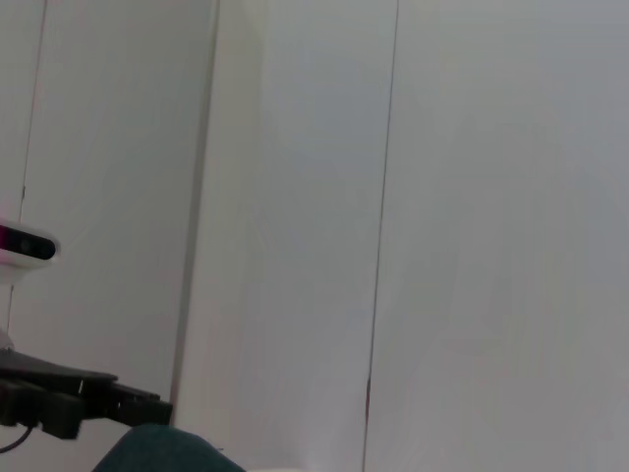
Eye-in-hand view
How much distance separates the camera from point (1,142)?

Depth: 123.9 centimetres.

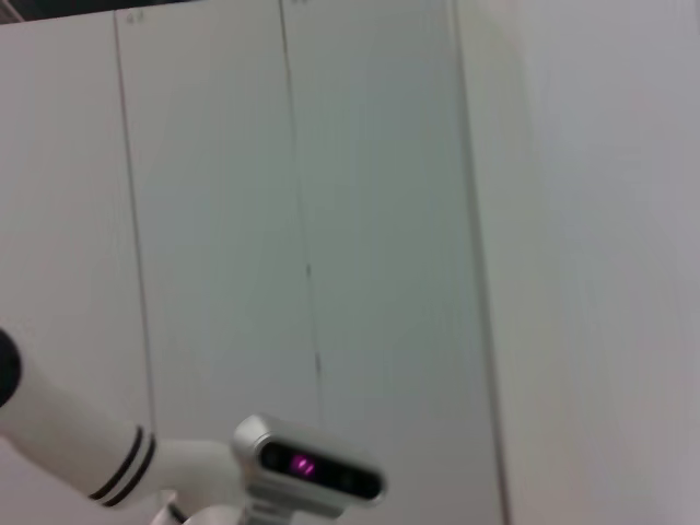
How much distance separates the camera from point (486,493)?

Depth: 141.4 centimetres.

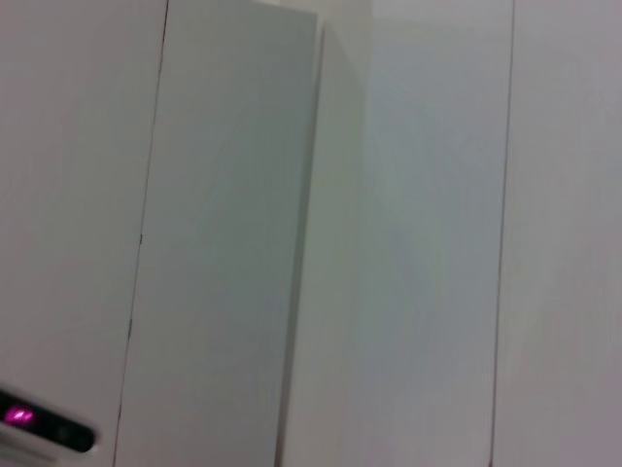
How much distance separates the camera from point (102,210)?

Depth: 94.3 centimetres.

